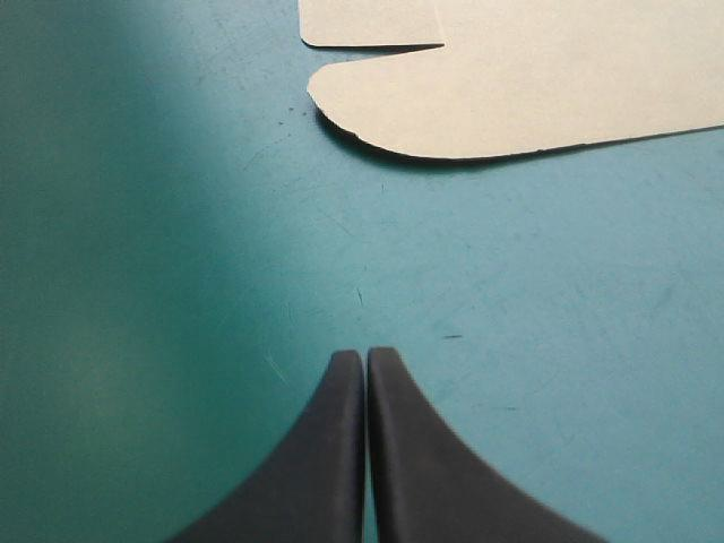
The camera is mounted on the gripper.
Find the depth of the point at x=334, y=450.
0.079 metres.
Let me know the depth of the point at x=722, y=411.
0.229 metres.
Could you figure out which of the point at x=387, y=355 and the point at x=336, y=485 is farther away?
The point at x=387, y=355.
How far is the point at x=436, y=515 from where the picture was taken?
0.062 metres.
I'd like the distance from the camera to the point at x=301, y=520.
0.062 metres.
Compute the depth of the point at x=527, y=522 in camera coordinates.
0.060 metres.
